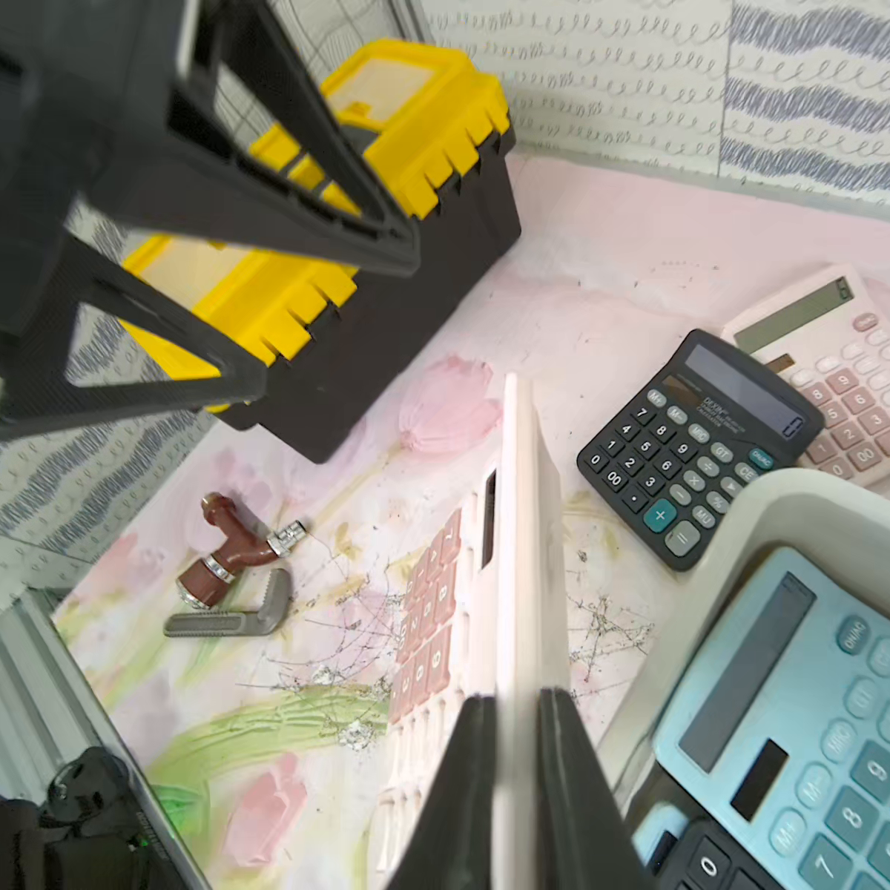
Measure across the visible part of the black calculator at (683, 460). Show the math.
True size: about 14.7 cm
Edge pixels: (627, 522), (768, 369)
Size in pixels = sqrt((768 - 627)^2 + (522 - 369)^2) = 208 px
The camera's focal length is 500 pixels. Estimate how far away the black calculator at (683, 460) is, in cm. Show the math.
Distance from the camera = focal length * true size / size in pixels = 500 * 14.7 / 208 = 35.3 cm
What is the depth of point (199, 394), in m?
0.181
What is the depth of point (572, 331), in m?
0.487
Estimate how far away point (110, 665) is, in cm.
44.8
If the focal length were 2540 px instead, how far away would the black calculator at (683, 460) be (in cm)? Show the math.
Distance from the camera = focal length * true size / size in pixels = 2540 * 14.7 / 208 = 179.5 cm
